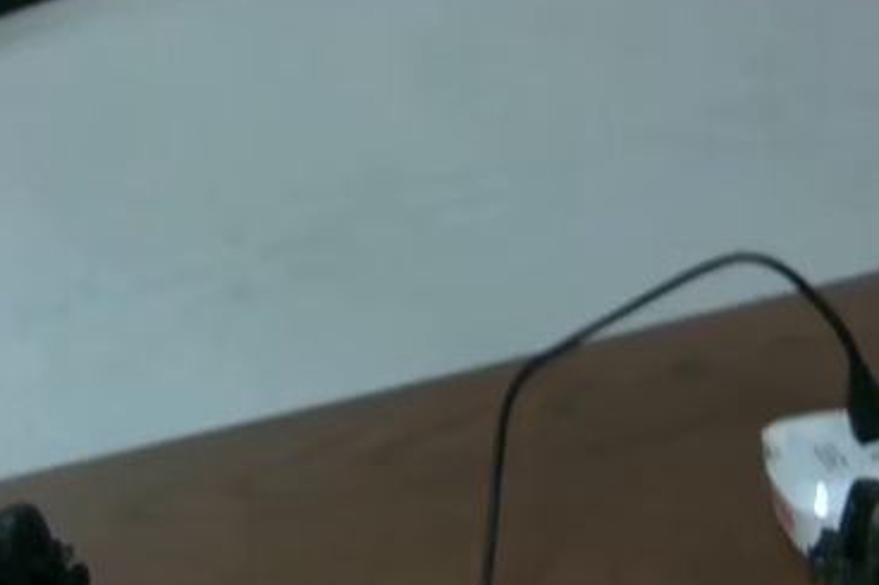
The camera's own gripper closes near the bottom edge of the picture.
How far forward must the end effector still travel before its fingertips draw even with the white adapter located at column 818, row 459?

approx. 19.9 cm

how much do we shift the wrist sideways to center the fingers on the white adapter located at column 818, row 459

16.7 cm to the right

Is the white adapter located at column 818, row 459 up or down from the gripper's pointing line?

down

